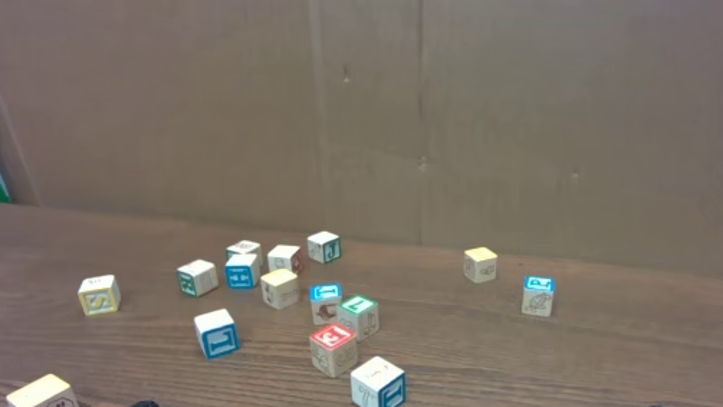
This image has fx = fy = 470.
**width of the red-faced cube seen at column 332, row 345? Tell me briefly.**
Maybe 0.04 m.

**Find the distance between the red-faced cube seen at column 332, row 345 and the camera. Tell me briefly.**
Looks like 0.39 m.

**For this image, determine the depth of the cream cube seen at column 377, row 387. Tell me briefly.**
Close to 0.34 m.

